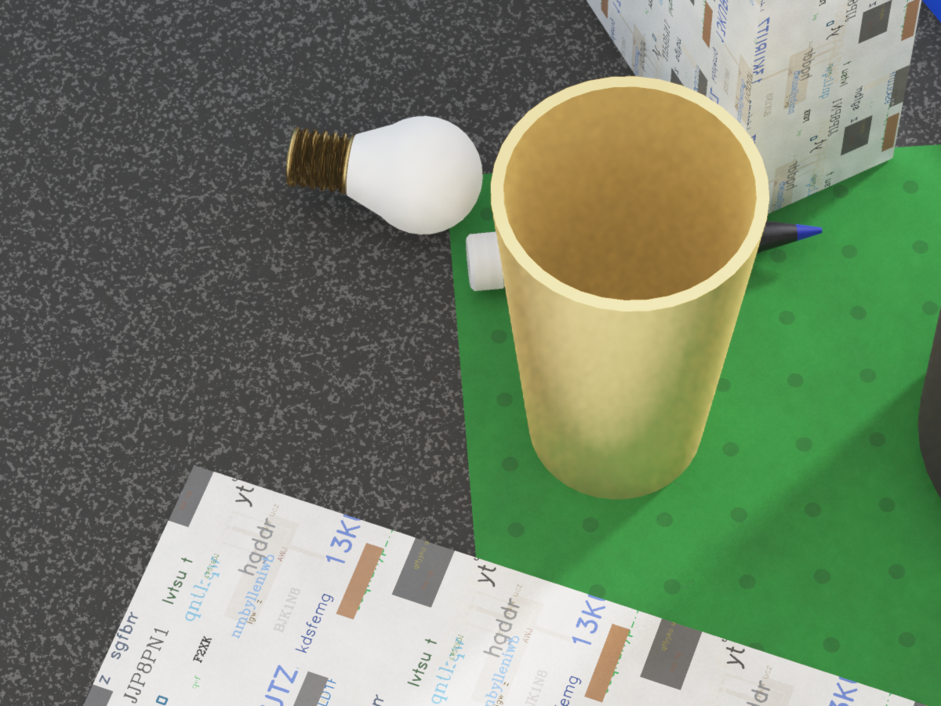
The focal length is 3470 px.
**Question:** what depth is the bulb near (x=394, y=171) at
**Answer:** 0.932 meters

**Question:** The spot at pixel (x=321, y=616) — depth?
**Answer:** 0.898 meters

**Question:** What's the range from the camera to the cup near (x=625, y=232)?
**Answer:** 0.890 meters

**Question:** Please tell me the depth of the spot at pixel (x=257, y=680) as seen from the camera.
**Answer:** 0.889 meters

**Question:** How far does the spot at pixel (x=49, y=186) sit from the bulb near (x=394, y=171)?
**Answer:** 0.102 meters

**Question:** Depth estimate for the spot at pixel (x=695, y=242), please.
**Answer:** 0.880 meters

